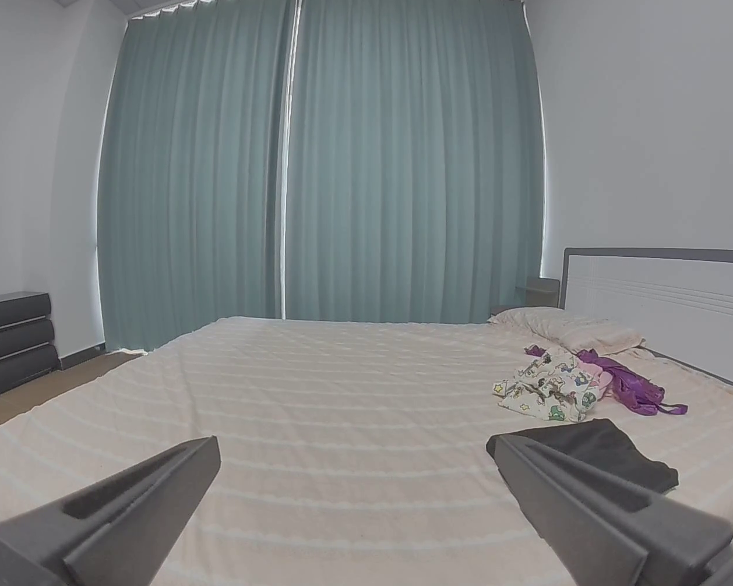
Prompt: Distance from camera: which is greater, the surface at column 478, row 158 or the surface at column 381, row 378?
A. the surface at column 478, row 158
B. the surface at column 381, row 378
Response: A. the surface at column 478, row 158

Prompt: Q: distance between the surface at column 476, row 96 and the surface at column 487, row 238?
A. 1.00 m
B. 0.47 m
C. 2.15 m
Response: A. 1.00 m

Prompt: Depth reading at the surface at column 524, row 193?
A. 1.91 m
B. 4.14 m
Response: A. 1.91 m

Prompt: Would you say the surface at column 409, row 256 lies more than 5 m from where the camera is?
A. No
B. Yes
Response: A. No

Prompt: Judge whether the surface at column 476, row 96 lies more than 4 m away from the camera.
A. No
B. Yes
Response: A. No

